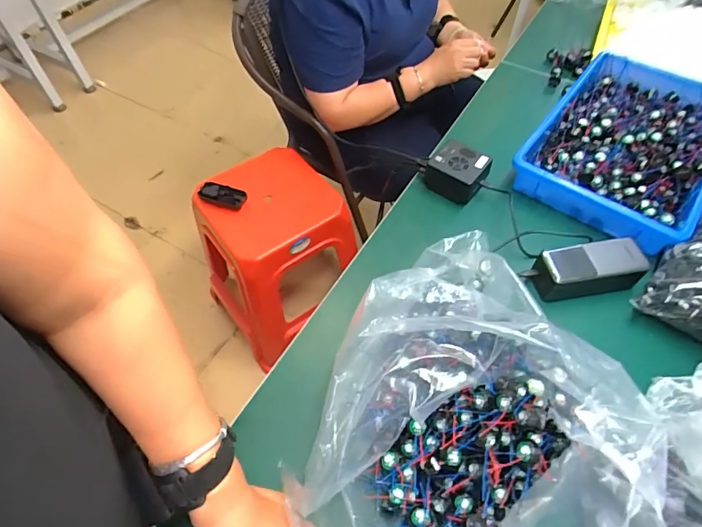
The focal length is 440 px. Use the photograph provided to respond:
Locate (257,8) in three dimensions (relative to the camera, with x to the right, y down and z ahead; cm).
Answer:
(-24.5, -66.9, 115.2)

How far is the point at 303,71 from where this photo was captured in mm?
967

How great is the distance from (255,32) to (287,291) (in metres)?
0.783

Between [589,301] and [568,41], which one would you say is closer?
[589,301]

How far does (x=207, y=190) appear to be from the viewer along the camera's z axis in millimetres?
1034

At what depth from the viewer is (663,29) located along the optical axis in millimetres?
962

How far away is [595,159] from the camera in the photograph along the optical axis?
2.240 ft

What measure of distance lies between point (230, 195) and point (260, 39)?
493 mm

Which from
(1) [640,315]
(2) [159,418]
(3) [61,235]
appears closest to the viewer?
(3) [61,235]

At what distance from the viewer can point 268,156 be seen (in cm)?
114.1

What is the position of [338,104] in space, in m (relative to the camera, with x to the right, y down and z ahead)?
(-0.029, -0.351, 0.971)

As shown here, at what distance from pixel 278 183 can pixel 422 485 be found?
0.816 m

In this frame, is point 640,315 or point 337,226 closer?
point 640,315

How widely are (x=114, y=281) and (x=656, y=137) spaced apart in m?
0.780

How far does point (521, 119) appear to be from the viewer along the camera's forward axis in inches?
35.67

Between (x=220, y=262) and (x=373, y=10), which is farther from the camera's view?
(x=220, y=262)

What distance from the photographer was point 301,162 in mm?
1141

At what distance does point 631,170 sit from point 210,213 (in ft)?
2.752

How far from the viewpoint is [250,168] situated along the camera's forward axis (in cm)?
110.5

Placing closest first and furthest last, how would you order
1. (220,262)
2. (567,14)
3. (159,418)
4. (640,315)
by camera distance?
(159,418), (640,315), (567,14), (220,262)

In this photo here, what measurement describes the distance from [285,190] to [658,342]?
2.609 feet

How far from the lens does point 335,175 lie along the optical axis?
125.3 cm

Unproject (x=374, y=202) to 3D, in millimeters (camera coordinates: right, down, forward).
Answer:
(64, -167, 1194)
